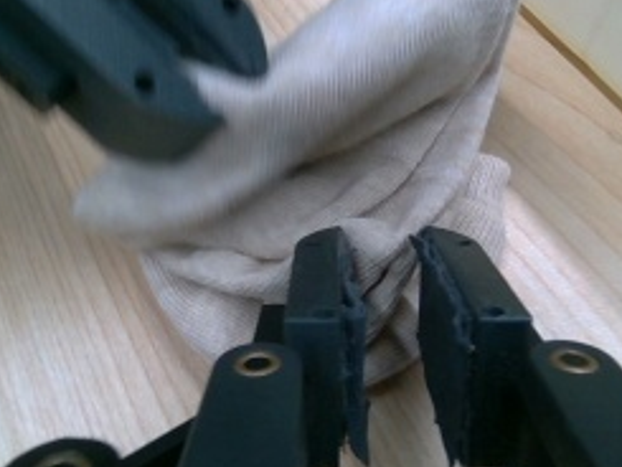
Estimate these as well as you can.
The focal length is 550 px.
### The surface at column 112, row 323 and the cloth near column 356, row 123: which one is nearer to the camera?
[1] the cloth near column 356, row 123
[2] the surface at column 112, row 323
[1]

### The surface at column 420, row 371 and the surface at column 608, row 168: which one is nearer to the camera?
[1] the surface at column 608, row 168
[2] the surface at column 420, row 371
[2]

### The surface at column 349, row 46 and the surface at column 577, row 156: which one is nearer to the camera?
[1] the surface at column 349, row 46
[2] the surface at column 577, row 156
[1]

